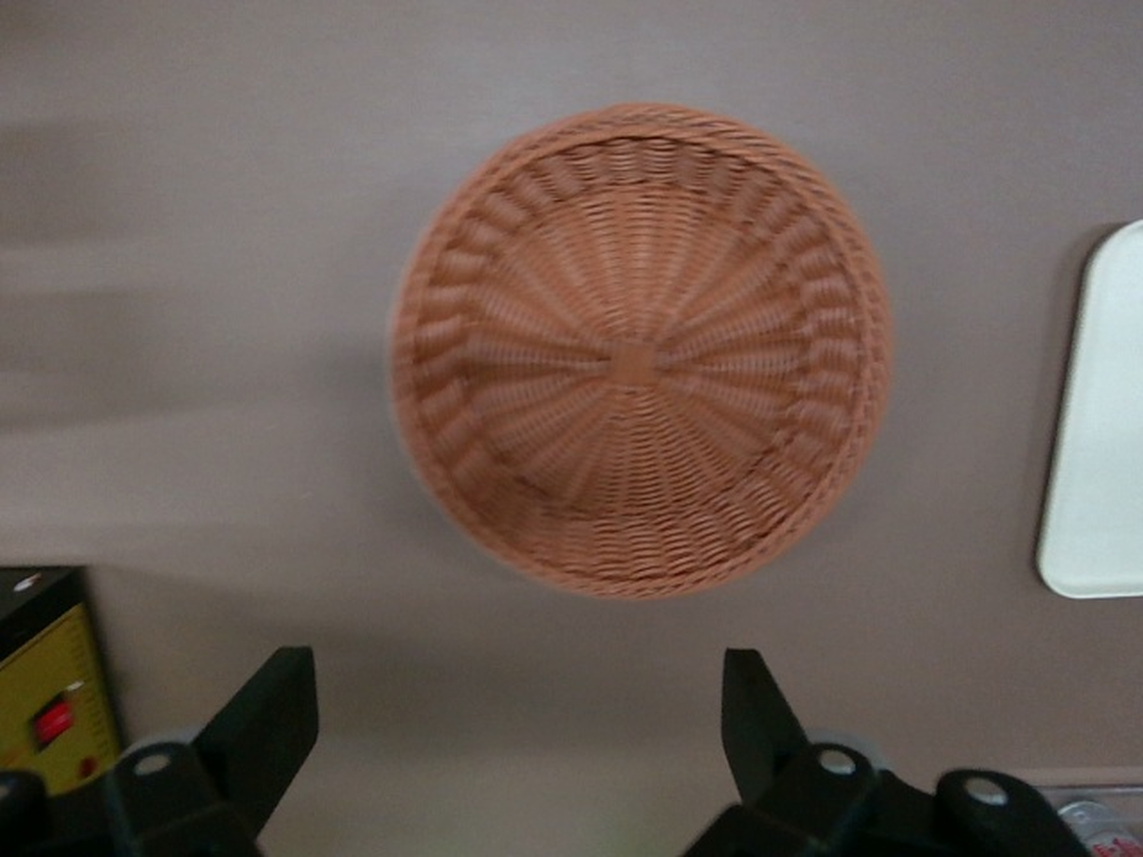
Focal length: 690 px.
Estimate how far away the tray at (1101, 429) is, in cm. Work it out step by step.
True span ≈ 24.7 cm
Opposite edges: (1088, 257), (1088, 599)
Apparent span = 599 - 257 = 342 px
Depth = focal length · true span / apparent span = 690 · 24.7 / 342 = 49.8 cm
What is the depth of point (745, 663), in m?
0.137
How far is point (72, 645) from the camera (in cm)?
48.9
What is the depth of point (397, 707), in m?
0.538
